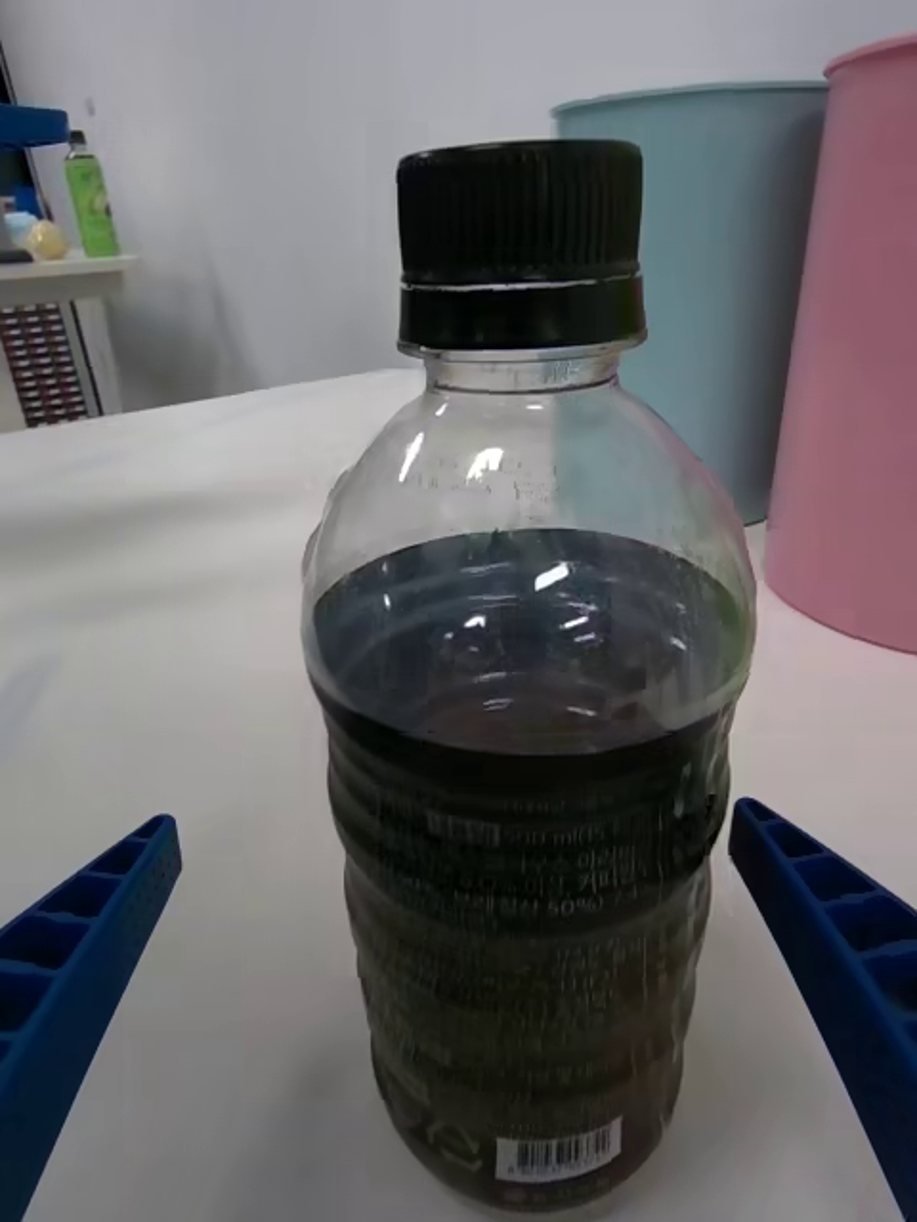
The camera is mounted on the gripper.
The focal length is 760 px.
The green bottle at pixel x=85, y=176 is roughly 0.064 m across.
